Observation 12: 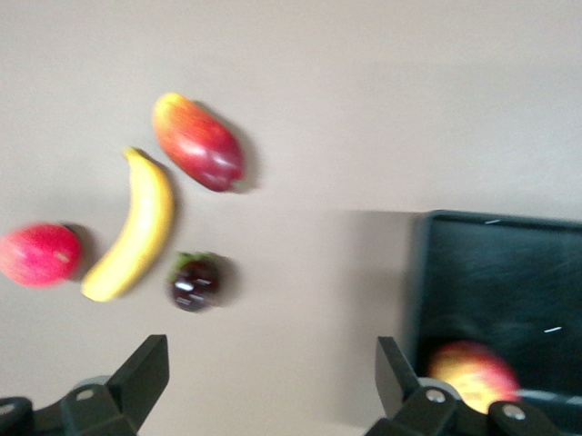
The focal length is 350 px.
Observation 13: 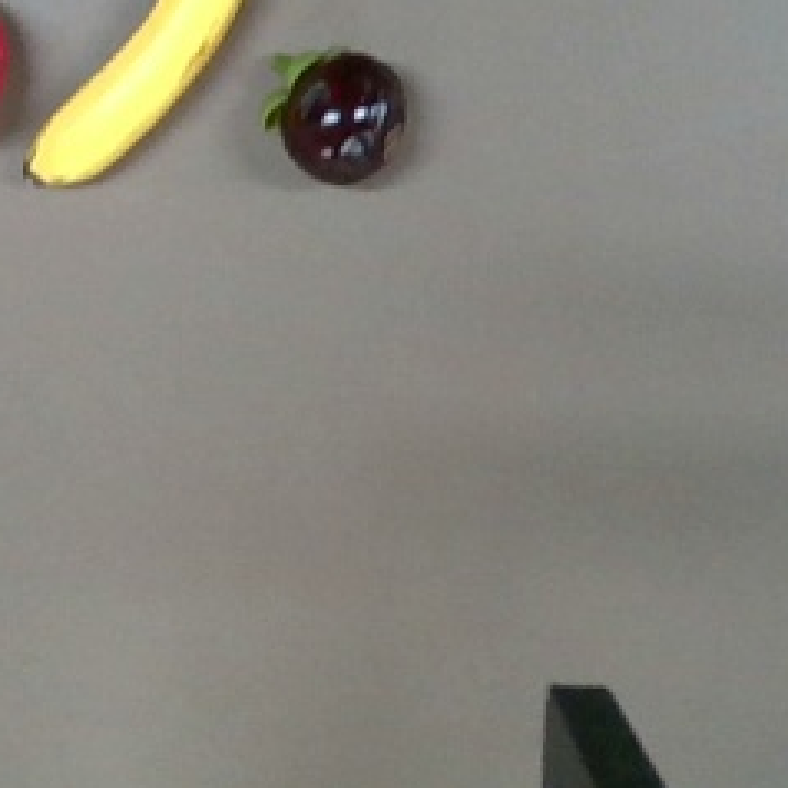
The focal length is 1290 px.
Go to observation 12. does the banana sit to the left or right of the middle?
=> Left
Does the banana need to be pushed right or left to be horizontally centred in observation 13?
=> Right
